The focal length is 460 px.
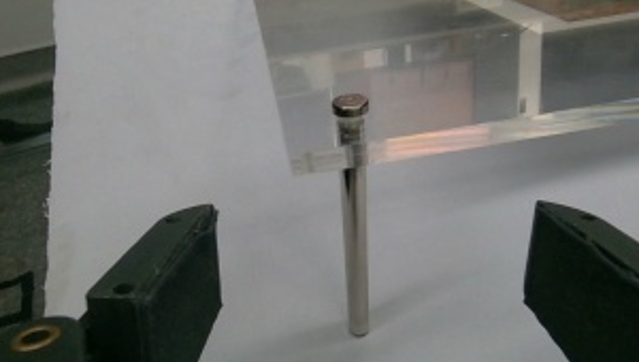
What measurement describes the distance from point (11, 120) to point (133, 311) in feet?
4.218

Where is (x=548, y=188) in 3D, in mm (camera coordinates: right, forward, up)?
(84, 168, -3)

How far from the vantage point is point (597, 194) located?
0.164 m

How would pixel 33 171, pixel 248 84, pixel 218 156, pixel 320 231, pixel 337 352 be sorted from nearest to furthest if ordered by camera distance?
pixel 337 352 → pixel 320 231 → pixel 218 156 → pixel 248 84 → pixel 33 171

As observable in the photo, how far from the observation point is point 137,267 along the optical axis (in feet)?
0.242

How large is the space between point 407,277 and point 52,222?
13.4 centimetres

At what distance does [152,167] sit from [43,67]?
4.325 ft

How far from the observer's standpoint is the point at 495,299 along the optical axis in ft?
0.457

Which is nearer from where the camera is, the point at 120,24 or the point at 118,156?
the point at 118,156

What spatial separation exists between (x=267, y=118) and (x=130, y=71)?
0.086 metres

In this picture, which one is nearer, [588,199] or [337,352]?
[337,352]

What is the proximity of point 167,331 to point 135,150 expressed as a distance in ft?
0.470

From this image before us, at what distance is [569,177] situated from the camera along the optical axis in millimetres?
171

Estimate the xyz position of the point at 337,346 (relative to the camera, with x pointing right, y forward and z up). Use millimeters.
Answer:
(5, 133, -49)

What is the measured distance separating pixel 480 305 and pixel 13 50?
1.391 metres

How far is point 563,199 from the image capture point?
16.4 centimetres

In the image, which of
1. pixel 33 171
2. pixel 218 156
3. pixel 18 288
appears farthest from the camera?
pixel 33 171

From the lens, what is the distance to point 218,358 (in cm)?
13.4

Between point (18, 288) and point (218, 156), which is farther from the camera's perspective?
point (18, 288)

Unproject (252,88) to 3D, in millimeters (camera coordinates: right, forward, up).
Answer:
(-32, 223, 44)

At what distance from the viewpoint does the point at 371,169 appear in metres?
0.182

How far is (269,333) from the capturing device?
13.8cm

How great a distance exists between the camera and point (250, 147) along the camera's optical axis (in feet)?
0.639
